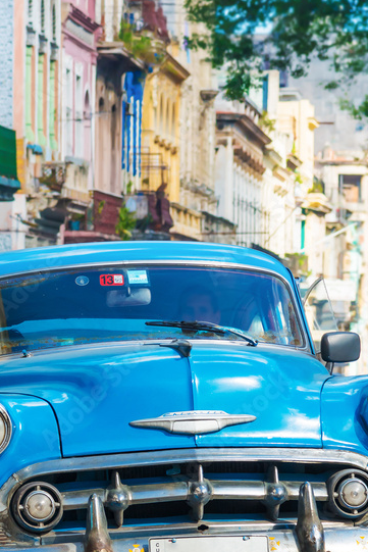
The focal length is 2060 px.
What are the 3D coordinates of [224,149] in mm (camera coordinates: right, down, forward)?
(1524, -4724, 76885)

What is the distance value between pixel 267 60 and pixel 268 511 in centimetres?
2391

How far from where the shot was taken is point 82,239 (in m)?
43.9

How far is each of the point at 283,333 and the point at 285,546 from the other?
1815 mm

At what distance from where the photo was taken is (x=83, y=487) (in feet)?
26.3

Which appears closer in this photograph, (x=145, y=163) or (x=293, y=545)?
(x=293, y=545)

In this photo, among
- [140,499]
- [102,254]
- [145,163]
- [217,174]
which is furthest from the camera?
[217,174]

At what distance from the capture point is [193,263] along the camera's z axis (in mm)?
9604

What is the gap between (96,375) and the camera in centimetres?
819

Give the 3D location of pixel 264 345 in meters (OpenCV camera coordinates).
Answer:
(0.36, 0.31, 9.28)

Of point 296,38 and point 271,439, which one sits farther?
point 296,38

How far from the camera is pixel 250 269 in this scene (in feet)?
32.1

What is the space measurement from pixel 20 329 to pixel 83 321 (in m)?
0.28

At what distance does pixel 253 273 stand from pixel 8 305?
47.5 inches

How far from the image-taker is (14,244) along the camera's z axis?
38.5 metres

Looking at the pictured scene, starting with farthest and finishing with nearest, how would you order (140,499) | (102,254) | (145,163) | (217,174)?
1. (217,174)
2. (145,163)
3. (102,254)
4. (140,499)

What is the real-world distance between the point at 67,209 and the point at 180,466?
33.8m

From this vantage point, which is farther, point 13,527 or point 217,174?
point 217,174

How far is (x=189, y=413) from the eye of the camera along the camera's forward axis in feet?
26.4

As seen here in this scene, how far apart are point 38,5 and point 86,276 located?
108 ft

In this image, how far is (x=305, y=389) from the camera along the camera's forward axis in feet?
27.5

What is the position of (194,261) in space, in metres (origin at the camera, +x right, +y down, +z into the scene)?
(0.05, -0.07, 9.61)

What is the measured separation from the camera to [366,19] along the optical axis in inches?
1195
